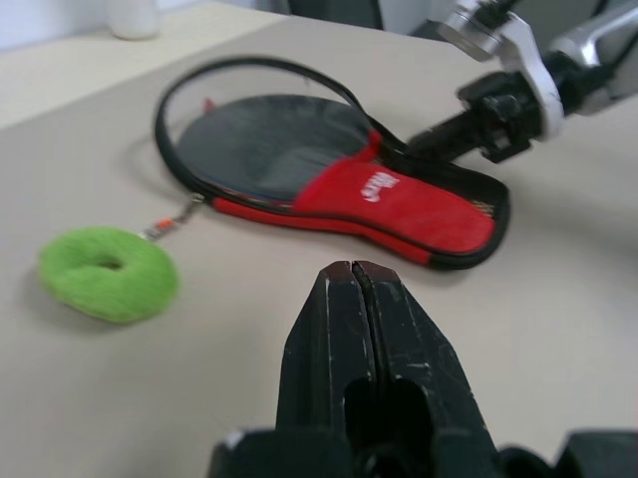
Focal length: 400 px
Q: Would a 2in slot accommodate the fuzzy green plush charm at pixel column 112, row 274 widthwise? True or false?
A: False.
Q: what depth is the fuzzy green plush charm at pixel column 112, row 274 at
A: Approximately 7.7in.
